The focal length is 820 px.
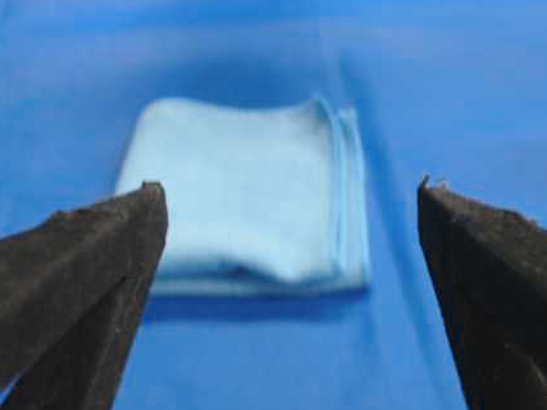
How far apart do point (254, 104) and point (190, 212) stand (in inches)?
4.63

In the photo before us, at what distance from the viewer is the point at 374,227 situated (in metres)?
0.473

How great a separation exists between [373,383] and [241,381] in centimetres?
6.4

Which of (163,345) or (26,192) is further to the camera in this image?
(26,192)

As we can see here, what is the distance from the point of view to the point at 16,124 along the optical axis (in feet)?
1.841

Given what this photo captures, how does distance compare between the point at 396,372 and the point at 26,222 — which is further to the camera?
the point at 26,222

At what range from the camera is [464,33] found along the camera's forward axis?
62.6cm

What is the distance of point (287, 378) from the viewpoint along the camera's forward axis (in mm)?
399

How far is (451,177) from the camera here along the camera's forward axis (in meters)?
0.503

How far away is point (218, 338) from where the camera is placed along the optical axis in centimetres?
41.9

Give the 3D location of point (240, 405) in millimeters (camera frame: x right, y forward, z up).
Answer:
(-16, 389, -95)

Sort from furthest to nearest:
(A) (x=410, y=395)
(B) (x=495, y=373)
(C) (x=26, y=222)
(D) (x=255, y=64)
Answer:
(D) (x=255, y=64), (C) (x=26, y=222), (A) (x=410, y=395), (B) (x=495, y=373)

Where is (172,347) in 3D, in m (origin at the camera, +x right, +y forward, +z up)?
(-0.051, 0.416, -0.072)

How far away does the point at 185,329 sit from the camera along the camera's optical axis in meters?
0.424

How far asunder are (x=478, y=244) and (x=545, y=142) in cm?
42.8

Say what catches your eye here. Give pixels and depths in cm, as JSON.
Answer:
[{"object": "towel", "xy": [241, 194], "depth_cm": 49.5}]

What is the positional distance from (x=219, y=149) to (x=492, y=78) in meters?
0.206

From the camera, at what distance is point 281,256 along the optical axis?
452mm
